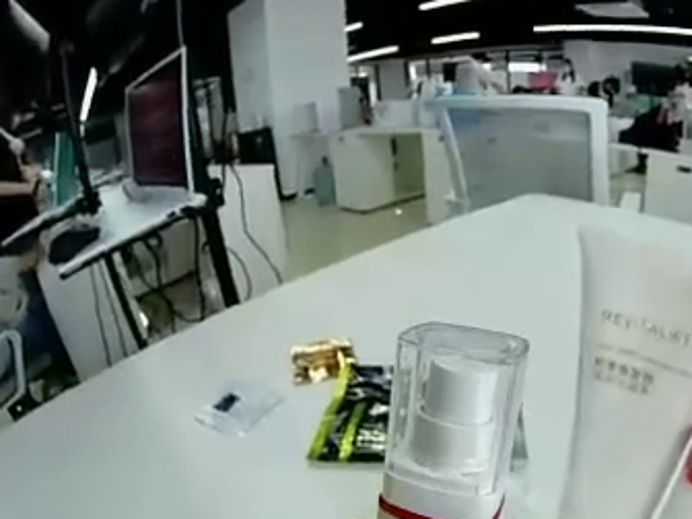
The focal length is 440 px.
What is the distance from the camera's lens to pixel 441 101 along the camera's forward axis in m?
1.032

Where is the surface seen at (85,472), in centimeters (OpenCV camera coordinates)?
(-24.8, 17.5, 30.9)

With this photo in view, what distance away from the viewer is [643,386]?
113mm

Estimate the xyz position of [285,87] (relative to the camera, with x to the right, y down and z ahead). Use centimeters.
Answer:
(-69.7, -183.3, 436.5)

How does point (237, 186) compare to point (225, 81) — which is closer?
point (237, 186)

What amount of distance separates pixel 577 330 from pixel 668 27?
20.007 ft

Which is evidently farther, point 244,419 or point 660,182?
point 660,182

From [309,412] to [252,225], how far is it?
182.2 centimetres

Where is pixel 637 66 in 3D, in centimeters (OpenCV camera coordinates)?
(334.0, -255.1, 407.7)

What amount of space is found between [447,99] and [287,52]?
12.631 ft

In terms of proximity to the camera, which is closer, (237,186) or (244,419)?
(244,419)

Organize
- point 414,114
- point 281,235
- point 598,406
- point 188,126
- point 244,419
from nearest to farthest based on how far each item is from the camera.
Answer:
point 598,406 → point 244,419 → point 188,126 → point 281,235 → point 414,114

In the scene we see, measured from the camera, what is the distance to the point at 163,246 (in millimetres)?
2845

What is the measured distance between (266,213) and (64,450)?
6.017ft

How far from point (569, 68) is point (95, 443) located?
5.924 meters

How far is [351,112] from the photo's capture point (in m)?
3.914

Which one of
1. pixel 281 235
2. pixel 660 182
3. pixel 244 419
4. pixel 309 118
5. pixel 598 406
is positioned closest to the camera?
pixel 598 406

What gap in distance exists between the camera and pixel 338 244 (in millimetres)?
3147

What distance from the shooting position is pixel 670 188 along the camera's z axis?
1.596m

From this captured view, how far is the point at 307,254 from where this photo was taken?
3.059 metres

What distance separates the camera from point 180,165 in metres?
0.650

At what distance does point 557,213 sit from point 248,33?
15.140 ft

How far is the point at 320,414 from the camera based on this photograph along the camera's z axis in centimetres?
34.2
